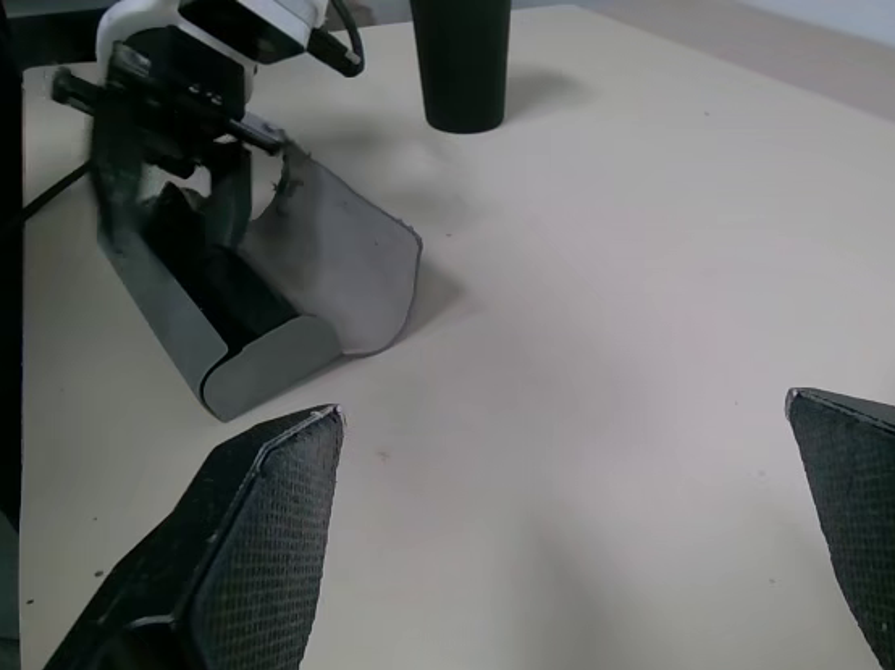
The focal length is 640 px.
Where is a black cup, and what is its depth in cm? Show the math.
Pixel: (462, 33)
Edge pixels: (420, 67), (506, 67)
Apparent size = 506 - 420 = 86 px
Real size ~ 6.0 cm
Distance = focal length * real size / apparent size = 640 * 6.0 / 86 = 44.7 cm
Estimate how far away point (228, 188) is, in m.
0.30
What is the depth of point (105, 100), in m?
0.27
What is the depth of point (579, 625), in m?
0.19
